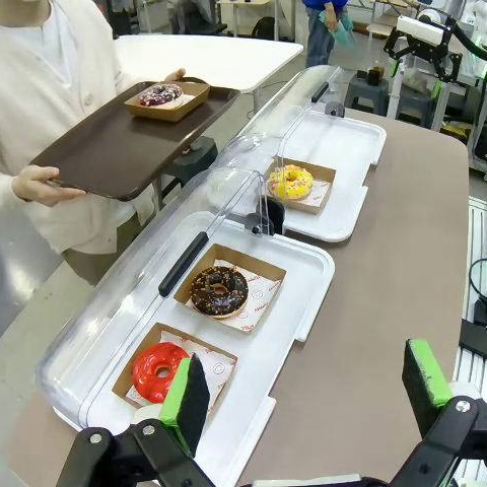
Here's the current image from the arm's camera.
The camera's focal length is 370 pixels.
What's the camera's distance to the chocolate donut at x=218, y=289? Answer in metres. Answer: 0.581
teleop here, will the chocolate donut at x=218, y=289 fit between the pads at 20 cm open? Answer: yes
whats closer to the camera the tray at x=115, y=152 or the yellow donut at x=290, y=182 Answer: tray
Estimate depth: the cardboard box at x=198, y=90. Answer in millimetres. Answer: 644
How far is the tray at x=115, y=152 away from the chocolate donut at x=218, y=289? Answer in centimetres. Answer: 28.0
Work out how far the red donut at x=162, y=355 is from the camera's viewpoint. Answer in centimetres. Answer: 49.5
